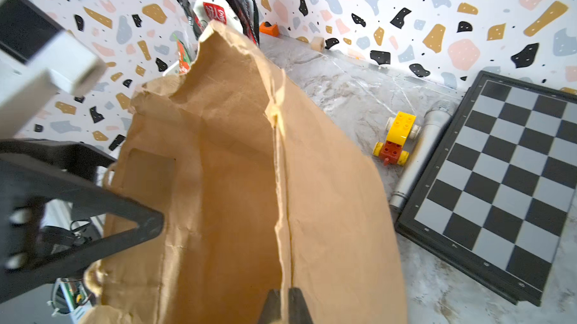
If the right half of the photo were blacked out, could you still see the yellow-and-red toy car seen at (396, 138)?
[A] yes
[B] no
B
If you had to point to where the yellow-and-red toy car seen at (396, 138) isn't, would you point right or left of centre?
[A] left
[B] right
A
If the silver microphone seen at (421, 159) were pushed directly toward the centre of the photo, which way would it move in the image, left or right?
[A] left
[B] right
A
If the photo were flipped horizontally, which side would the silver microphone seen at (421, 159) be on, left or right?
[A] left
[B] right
A
